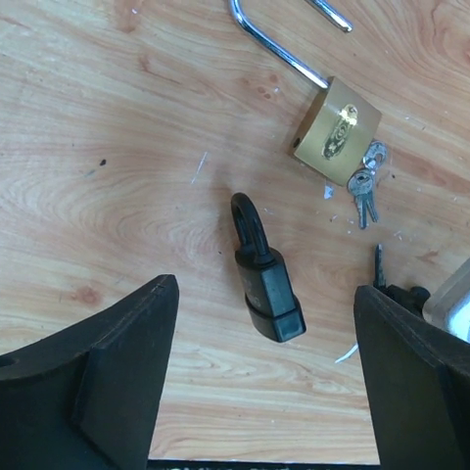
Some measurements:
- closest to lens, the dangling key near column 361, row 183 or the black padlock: The black padlock
